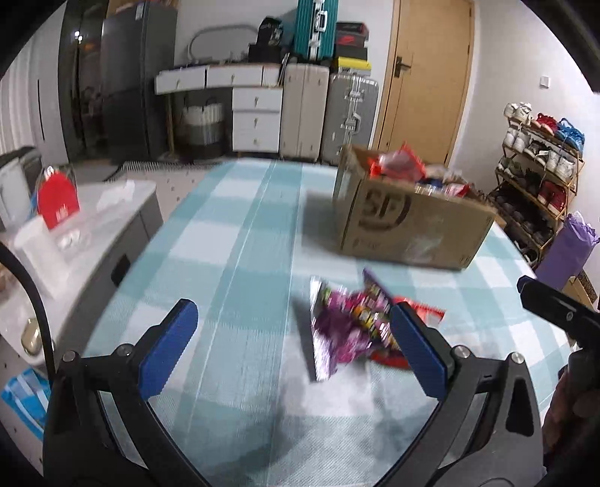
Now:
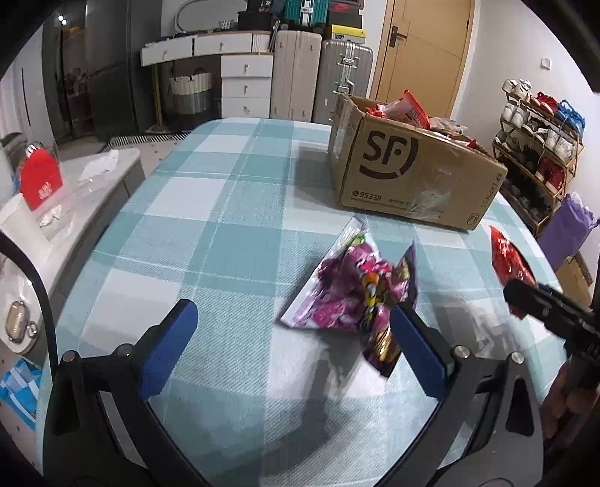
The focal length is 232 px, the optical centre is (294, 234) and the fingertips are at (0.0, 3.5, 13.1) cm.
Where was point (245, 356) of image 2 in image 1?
[257, 380]
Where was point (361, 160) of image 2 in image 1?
[360, 216]
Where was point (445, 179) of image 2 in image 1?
[437, 227]
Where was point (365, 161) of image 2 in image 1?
[363, 216]
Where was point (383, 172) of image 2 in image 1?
[380, 225]
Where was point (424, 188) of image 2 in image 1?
[417, 236]
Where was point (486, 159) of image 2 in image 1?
[475, 206]
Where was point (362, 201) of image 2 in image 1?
[362, 249]
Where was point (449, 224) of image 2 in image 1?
[442, 265]
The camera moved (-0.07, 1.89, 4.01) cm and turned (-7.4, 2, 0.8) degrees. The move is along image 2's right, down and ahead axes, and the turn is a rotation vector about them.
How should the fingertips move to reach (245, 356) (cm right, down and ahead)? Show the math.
Match in image 1: (257, 380)
Lens distortion: too large to triangulate
Depth by eye ≈ 15.0 cm
Right of the camera ≈ -3.6 cm
Down from the camera ≈ 8.9 cm
From the fingertips = (right, down, depth) - fingertips = (-3.6, 8.9, 15.0) - (0.0, 3.5, 13.1) = (-3.6, 5.4, 1.9) cm
Between the fingers? no
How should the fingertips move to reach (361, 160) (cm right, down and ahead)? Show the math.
Match in image 1: (360, 216)
Lens distortion: too large to triangulate
Depth by eye ≈ 23.3 cm
Right of the camera ≈ 7.3 cm
Down from the camera ≈ -8.0 cm
From the fingertips = (right, down, depth) - fingertips = (7.3, -8.0, 23.3) - (0.0, 3.5, 13.1) = (7.3, -11.5, 10.2) cm
Between the fingers? no
